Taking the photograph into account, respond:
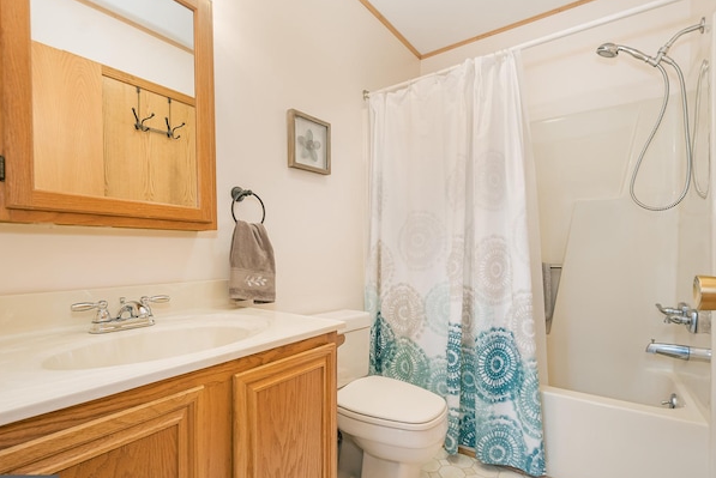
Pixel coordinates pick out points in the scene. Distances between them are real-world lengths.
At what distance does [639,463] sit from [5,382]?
1975 millimetres

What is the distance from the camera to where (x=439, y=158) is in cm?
180

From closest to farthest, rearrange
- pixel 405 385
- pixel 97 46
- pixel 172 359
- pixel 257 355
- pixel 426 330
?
pixel 172 359
pixel 257 355
pixel 97 46
pixel 405 385
pixel 426 330

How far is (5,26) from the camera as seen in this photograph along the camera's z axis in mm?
834

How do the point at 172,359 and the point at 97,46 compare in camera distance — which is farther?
the point at 97,46

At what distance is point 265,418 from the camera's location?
2.73ft

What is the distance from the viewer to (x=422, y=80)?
1877mm

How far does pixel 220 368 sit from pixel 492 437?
1373mm

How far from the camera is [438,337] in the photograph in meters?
1.75

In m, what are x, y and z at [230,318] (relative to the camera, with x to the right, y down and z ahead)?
(-0.42, 0.26, 1.12)

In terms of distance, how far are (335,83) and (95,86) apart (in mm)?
1131

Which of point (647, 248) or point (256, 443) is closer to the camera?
point (256, 443)

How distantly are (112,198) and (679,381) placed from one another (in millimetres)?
2464

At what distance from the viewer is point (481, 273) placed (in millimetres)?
1600

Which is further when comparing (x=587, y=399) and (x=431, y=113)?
(x=431, y=113)

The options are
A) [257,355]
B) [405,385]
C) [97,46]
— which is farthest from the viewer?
[405,385]

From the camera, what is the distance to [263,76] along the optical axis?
4.84 ft

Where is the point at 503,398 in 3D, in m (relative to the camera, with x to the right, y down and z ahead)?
(0.66, 0.73, 1.54)

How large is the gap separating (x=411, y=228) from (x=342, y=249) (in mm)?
398

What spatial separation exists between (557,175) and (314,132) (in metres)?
1.49

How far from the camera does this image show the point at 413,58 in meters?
2.50

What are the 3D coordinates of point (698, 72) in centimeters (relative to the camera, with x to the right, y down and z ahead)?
(155, -75, 155)

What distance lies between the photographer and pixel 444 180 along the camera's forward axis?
1783mm
